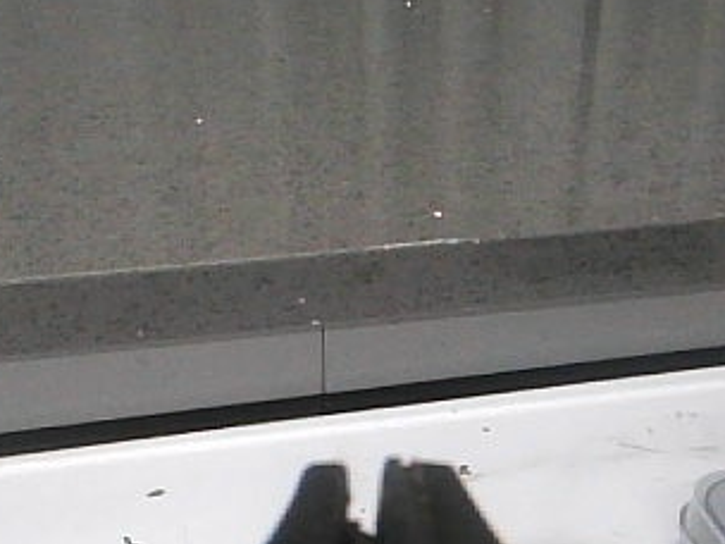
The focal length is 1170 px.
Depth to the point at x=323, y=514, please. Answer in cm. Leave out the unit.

10.9

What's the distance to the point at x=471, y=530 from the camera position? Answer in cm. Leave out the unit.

10.3

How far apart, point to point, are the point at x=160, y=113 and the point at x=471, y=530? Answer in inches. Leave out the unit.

25.6

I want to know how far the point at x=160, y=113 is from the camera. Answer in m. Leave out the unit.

0.727

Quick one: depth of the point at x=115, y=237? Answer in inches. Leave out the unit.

22.6

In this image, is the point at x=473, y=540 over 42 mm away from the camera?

yep

